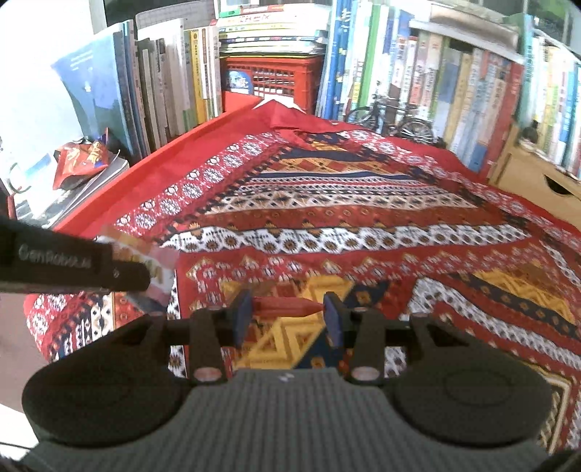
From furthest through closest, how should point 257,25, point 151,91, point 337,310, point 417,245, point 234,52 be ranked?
point 234,52, point 257,25, point 151,91, point 417,245, point 337,310

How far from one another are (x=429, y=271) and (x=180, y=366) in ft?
0.88

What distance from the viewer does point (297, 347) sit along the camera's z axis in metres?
0.22

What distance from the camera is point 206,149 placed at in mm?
393

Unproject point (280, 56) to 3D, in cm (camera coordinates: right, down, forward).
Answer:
(-1.4, -32.4, 42.2)

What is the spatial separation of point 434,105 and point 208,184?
16.34 inches

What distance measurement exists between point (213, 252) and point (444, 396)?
27.1 cm

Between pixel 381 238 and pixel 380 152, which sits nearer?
pixel 381 238

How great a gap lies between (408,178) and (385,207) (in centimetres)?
9.2

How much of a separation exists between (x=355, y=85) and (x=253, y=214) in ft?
1.03

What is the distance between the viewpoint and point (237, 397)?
0.05 m

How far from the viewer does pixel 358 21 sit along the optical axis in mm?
342

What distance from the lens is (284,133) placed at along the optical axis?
0.45 meters

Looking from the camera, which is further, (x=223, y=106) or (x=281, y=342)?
(x=223, y=106)

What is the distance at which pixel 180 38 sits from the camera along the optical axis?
1.235ft

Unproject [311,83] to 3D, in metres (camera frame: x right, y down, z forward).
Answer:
(0.043, -0.283, 0.460)

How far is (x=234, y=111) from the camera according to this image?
458 millimetres

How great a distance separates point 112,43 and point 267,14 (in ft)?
0.99

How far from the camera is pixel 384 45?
364mm

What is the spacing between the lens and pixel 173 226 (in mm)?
308

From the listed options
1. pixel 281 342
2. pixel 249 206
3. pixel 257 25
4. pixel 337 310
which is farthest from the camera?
pixel 257 25

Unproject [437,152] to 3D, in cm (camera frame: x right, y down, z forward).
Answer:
(26.2, -14.1, 41.2)
